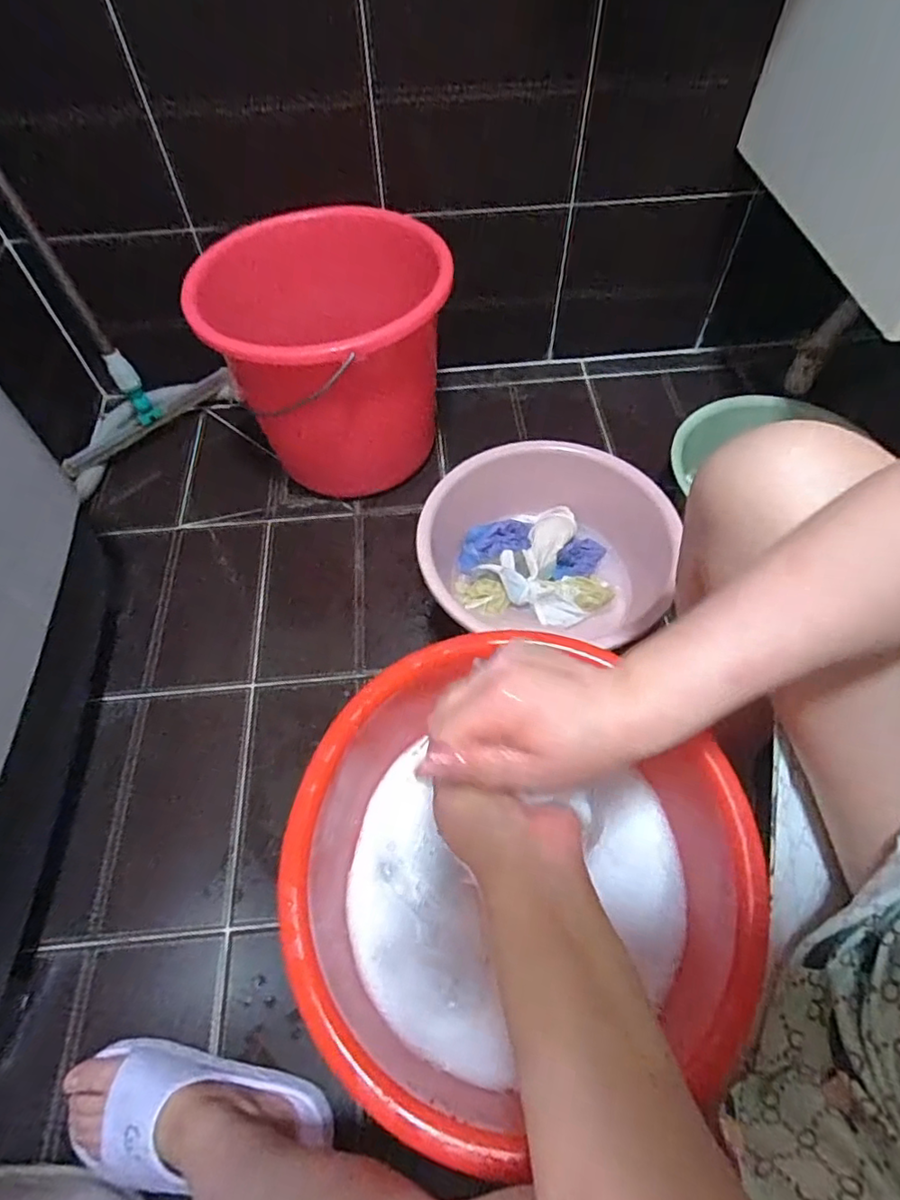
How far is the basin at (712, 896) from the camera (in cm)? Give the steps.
Edges: (516, 630), (516, 1182)
True size ≈ 46.5 cm
Size in the image = 1182 - 630 = 552 px
Focal length ≈ 580 px
Distance from the camera = focal length * true size / size in the image = 580 * 46.5 / 552 = 48.9 cm
